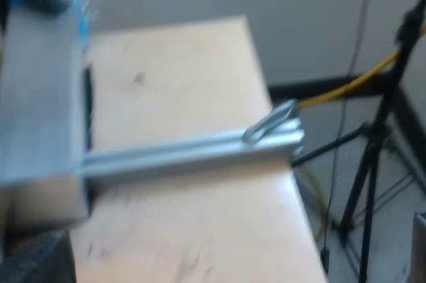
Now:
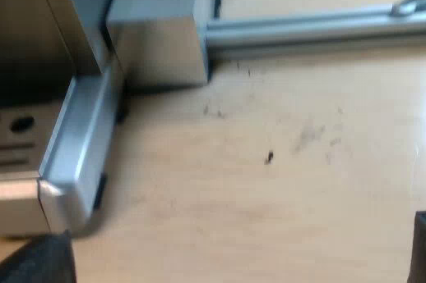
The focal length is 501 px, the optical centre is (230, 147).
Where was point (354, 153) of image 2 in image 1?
[226, 280]
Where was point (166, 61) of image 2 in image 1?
[46, 206]
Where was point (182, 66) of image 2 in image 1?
[63, 207]
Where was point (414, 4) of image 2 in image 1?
[262, 130]
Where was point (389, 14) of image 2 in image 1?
[242, 139]
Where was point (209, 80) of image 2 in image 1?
[90, 213]
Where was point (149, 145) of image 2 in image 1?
out of view
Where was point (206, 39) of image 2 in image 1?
[84, 177]
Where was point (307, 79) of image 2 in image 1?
[180, 204]
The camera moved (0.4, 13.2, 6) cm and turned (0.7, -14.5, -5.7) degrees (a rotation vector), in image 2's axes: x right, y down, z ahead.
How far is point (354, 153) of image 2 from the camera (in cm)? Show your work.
In image 1: (226, 280)
Lens distortion: small
Without the rotation = (226, 280) rotated by (-0.7, 14.5, 5.7) degrees = (341, 296)
Parallax in y = 296 - 153 = 143 px
Pixels from centre = 296 - 147 = 149 px
Depth = (focal length * move down - pixels from centre * move ahead) / parallax = (501 * 13.2 - 149 * 6) / 143 = (6613.2 - 894) / 143 = 5719.2 / 143 = 40.0 cm
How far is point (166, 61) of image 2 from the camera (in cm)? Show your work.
In image 1: (46, 206)
Lens distortion: small
Without the rotation = (46, 206) rotated by (-0.7, 14.5, 5.7) degrees = (175, 197)
Parallax in y = 197 - 61 = 136 px
Pixels from centre = 197 - 147 = 50 px
Depth = (focal length * move down - pixels from centre * move ahead) / parallax = (501 * 13.2 - 50 * 6) / 136 = (6613.2 - 300) / 136 = 6313.2 / 136 = 46.4 cm
